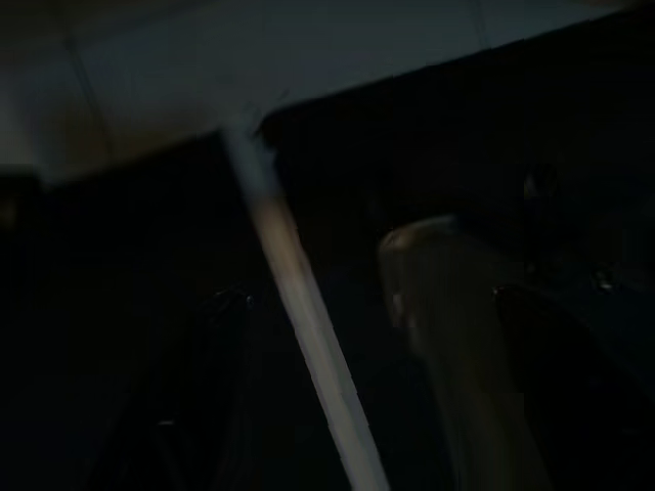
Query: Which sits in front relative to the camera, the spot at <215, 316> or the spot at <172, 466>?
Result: the spot at <172, 466>
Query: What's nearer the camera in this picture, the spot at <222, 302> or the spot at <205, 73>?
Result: the spot at <222, 302>
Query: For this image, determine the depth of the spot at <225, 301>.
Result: 0.098 metres
